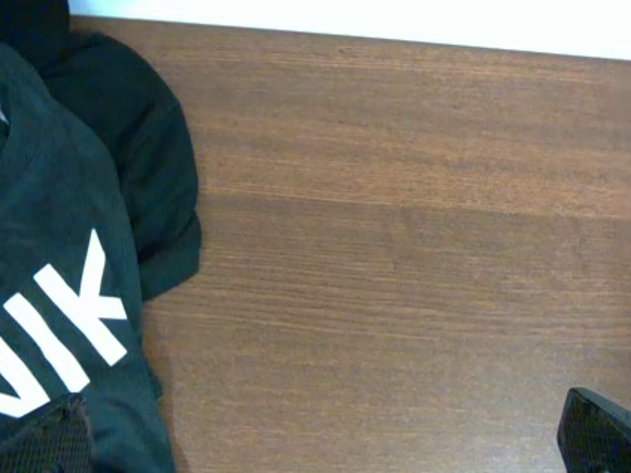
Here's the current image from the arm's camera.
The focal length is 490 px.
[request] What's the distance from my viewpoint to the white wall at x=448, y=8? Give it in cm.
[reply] About 38.3 cm.
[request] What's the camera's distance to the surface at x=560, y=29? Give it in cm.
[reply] About 39.7 cm.
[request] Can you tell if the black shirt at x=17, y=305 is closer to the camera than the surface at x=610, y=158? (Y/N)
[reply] Y.
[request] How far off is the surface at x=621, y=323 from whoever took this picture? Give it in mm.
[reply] About 382 mm.
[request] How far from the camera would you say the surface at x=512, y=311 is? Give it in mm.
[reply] About 382 mm.
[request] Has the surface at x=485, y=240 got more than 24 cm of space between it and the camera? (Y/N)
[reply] Y.
